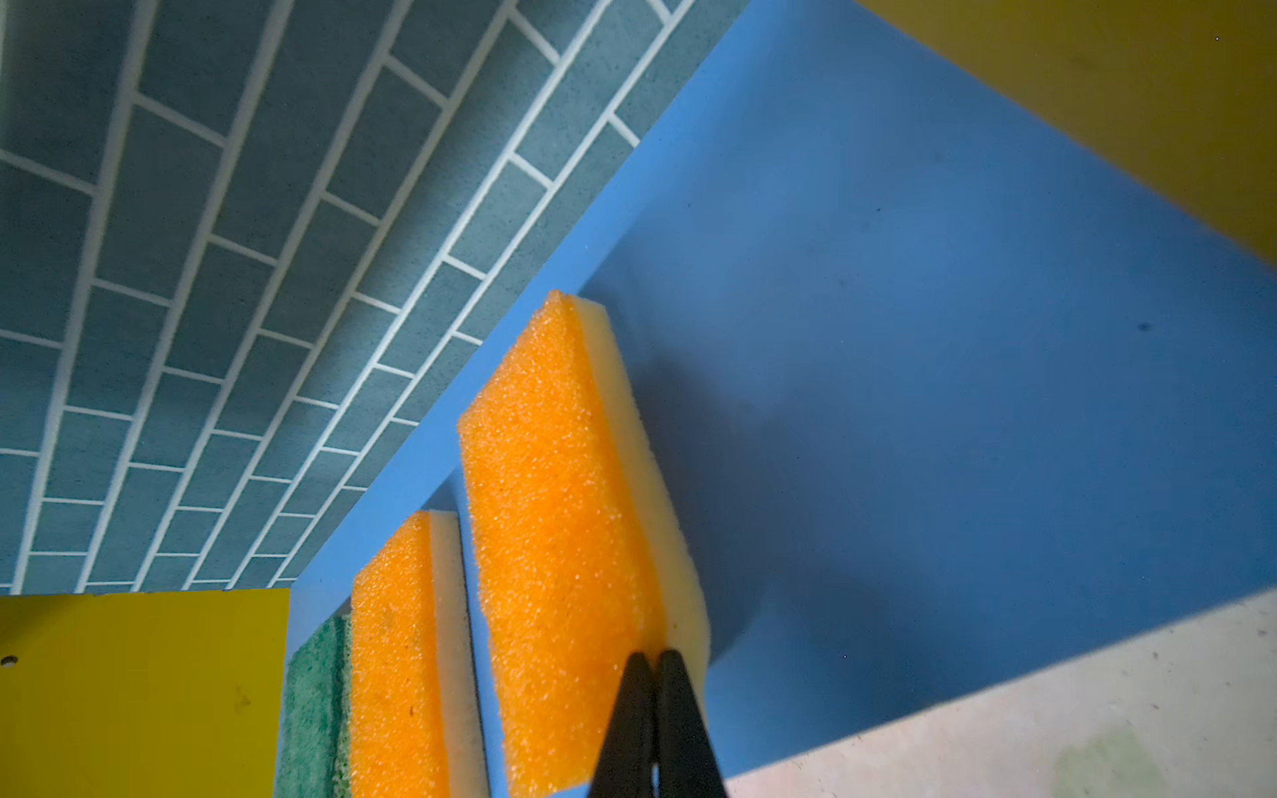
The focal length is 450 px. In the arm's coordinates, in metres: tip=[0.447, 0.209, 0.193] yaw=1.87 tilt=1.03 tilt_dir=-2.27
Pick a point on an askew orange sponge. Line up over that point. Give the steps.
Askew orange sponge: pixel (587, 574)
Going straight down, the gripper lands at: (729, 657)
Offset right in the image ≈ -0.013 m
Offset up in the image ≈ 0.019 m
Image right, in the arm's axes = (cos(yaw), sin(yaw)) = (cos(1.87), sin(1.87)) = (-0.295, 0.956)
Image up, in the arm's axes = (-sin(yaw), cos(yaw)) = (-0.956, -0.295)
Move = offset right × image right + offset up × image up = -0.013 × (-0.295, 0.956) + 0.019 × (-0.956, -0.295) = (-0.014, -0.018) m
Goal = tip + move = (0.447, 0.209) + (-0.014, -0.018) = (0.433, 0.191) m
Length of the move = √((-0.014)² + (-0.018)²) = 0.023 m
Already lined up (within 0.02 m)? 0.023 ≥ 0.02, so no
